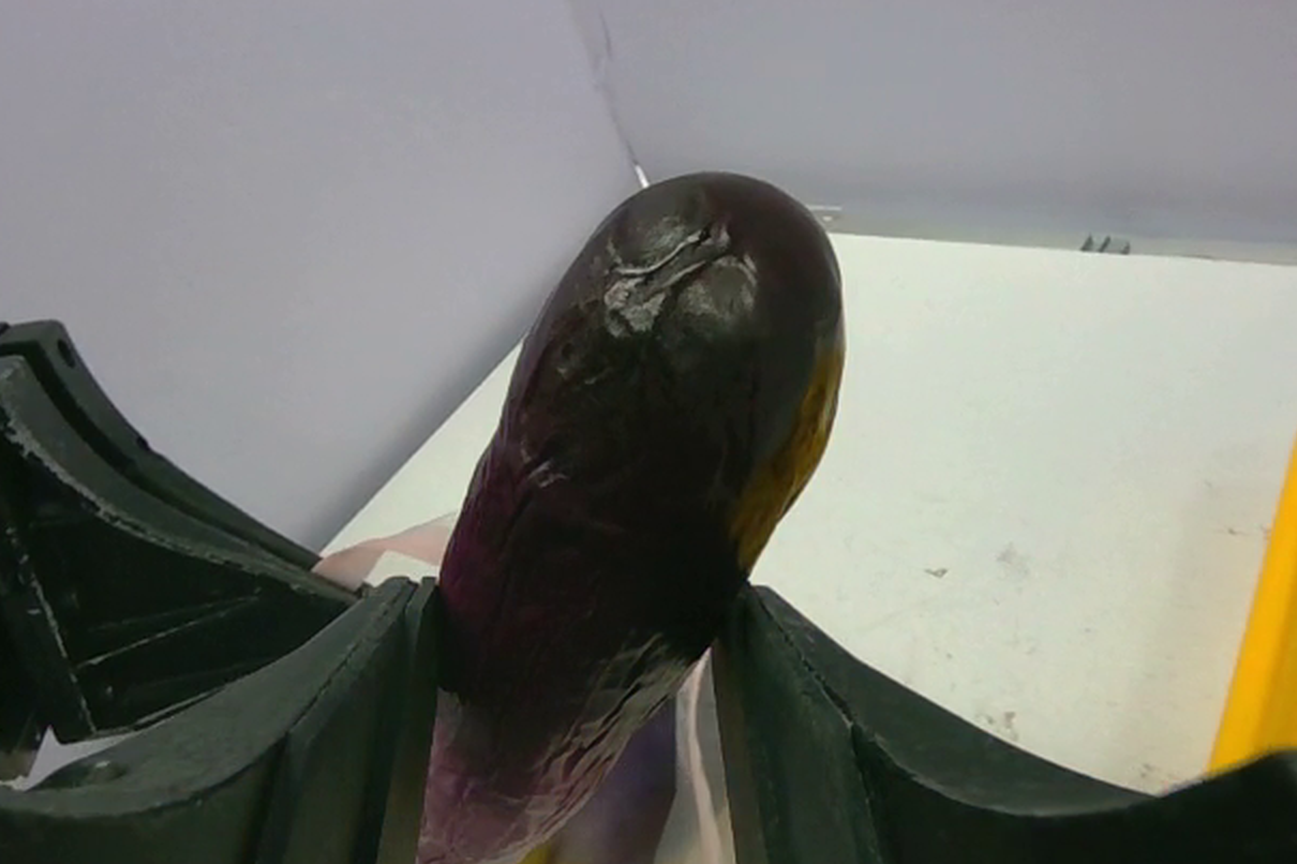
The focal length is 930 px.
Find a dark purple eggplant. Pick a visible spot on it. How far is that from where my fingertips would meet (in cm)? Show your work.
Where the fingertips would meet: at (576, 601), depth ~ 14.9 cm
Dark purple eggplant: at (667, 412), depth ~ 10.9 cm
Ahead = object depth - fingertip depth = 10.9 - 14.9 = -4.0 cm
Right of the fingertips ~ 1.1 cm
Down from the fingertips ~ -2.7 cm
Straight-line distance = sqrt(ahead**2 + right**2 + down**2) = sqrt((-4.0)**2 + 1.1**2 + (-2.7)**2) = 4.9 cm
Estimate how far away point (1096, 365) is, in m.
0.560
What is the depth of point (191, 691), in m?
0.244
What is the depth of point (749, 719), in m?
0.115
